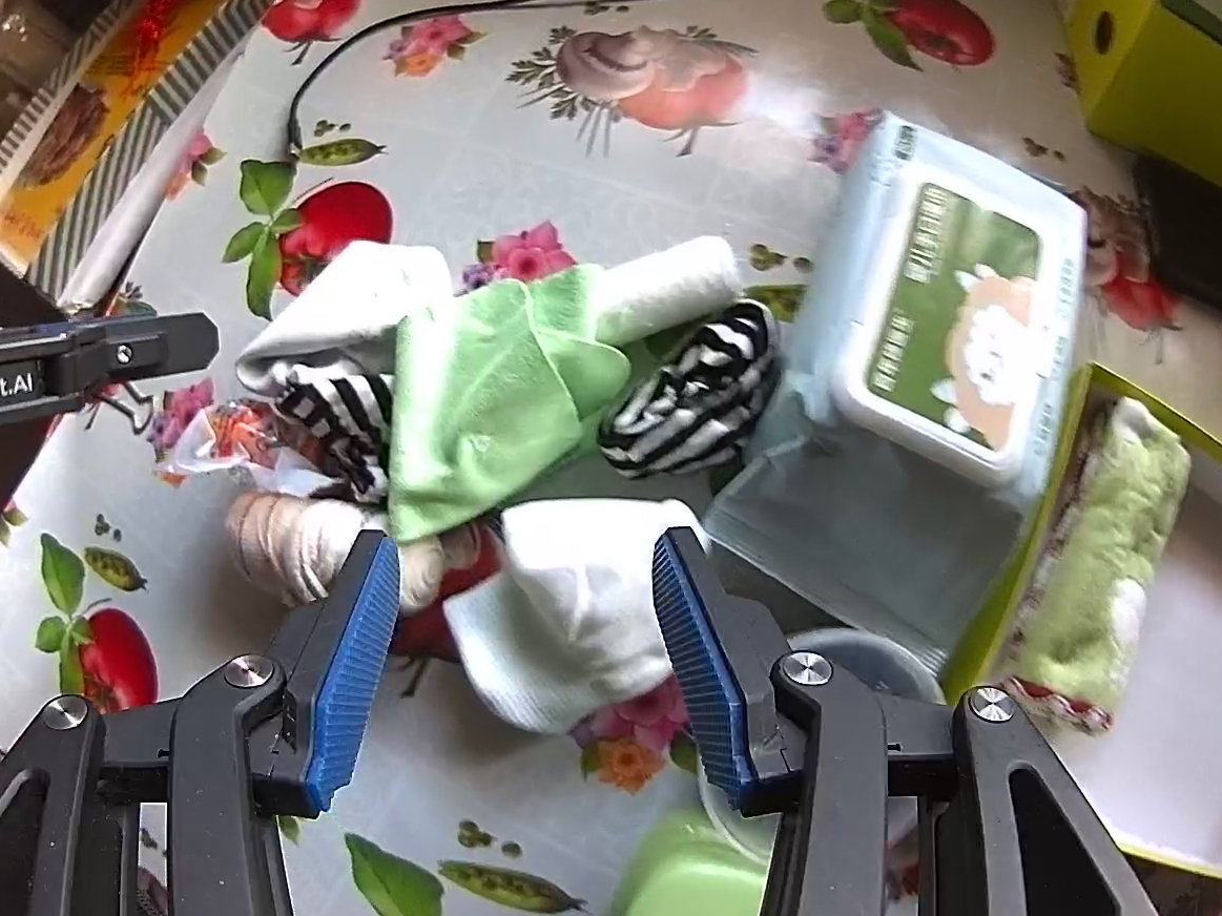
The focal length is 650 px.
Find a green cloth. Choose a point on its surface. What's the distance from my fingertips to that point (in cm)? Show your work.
Where the fingertips would meet: at (526, 555), depth ≈ 12.9 cm
Green cloth: at (501, 372), depth ≈ 19.9 cm
Ahead = object depth - fingertip depth = 19.9 - 12.9 = 7.0 cm
Right of the fingertips ≈ -0.7 cm
Down from the fingertips ≈ -3.8 cm
Distance = √(ahead² + right² + down²) = √(7.0² + (-0.7)² + (-3.8)²) = 8.0 cm
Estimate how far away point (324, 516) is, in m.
0.215
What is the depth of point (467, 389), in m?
0.204
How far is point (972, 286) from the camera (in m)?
0.158
